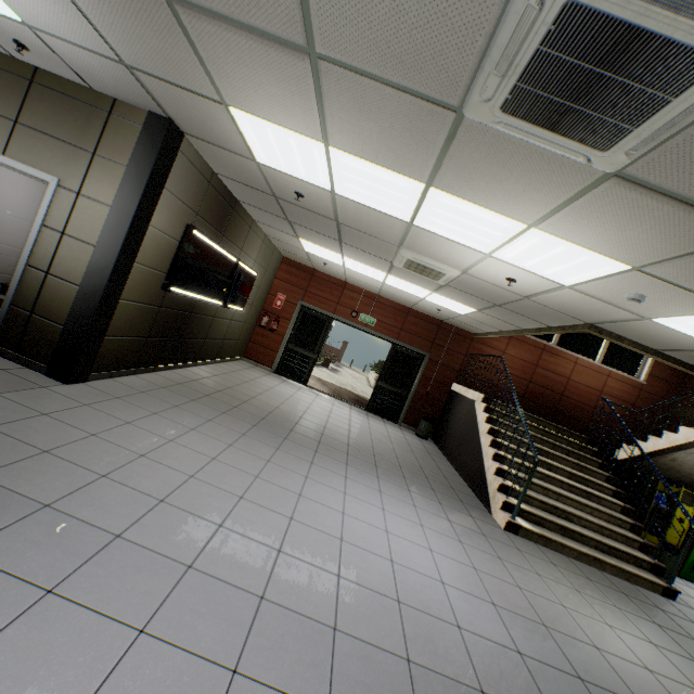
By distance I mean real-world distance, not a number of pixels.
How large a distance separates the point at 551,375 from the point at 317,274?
24.3ft

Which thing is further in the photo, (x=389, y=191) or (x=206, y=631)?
(x=389, y=191)

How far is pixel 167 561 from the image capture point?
219cm

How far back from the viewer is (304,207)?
202 inches

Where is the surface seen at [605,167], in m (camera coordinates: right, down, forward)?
(1.53, -1.06, 2.05)

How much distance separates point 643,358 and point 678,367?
6.29 meters

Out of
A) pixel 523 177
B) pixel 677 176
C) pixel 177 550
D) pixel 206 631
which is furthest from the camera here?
pixel 523 177

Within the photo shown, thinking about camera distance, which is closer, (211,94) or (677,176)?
(677,176)

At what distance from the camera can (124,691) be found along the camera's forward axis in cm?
146

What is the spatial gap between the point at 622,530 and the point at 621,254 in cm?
528

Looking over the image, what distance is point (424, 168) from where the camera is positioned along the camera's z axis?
2.90 m

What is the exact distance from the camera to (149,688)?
1.50 m

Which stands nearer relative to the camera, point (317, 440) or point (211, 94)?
point (211, 94)

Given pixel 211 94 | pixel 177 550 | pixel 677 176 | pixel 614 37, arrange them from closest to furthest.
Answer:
pixel 614 37
pixel 677 176
pixel 177 550
pixel 211 94

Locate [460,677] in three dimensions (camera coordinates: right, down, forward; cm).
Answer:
(72, 211, 222)

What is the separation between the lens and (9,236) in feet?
19.4

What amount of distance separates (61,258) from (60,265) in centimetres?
8

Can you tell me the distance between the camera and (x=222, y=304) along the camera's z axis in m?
7.28

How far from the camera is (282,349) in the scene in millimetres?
10273

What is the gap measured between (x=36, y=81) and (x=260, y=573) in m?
5.78

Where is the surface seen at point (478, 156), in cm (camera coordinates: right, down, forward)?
(94, -136, 248)

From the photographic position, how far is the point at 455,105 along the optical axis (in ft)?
6.94

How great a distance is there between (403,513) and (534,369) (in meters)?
7.57
